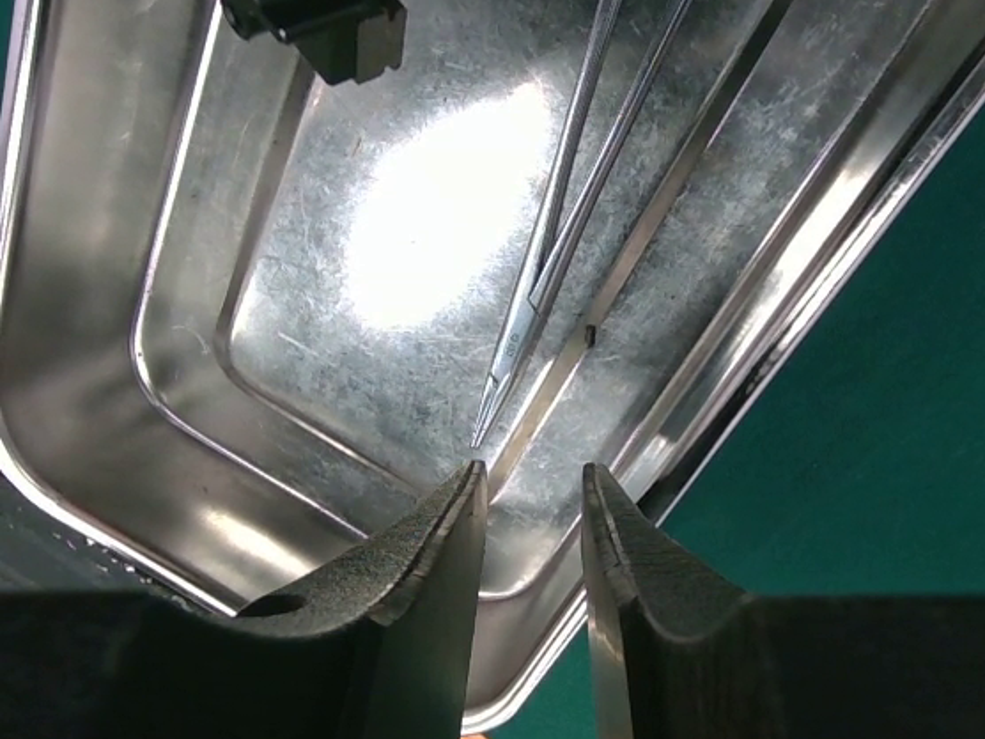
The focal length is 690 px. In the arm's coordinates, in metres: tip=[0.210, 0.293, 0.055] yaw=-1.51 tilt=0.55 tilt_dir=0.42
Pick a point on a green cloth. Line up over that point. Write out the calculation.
Green cloth: at (939, 445)
Spot straight below the gripper: (568, 415)
Error right in the image ≈ 0.092 m
Error up in the image ≈ -0.001 m
Image right, in the arm's axes = (cos(yaw), sin(yaw)) = (cos(-1.51), sin(-1.51)) = (0.061, -0.998)
Image up, in the arm's axes = (-sin(yaw), cos(yaw)) = (0.998, 0.061)
Move = error right · image right + error up · image up = 0.092 · (0.061, -0.998) + (-0.001) · (0.998, 0.061) = (0.005, -0.092) m
Target = tip + move = (0.210, 0.293) + (0.005, -0.092) = (0.215, 0.201) m
Distance to move = √(0.005² + (-0.092)²) = 0.092 m
Lined up to begin with (within 0.02 m)? 0.092 ≥ 0.02, so no
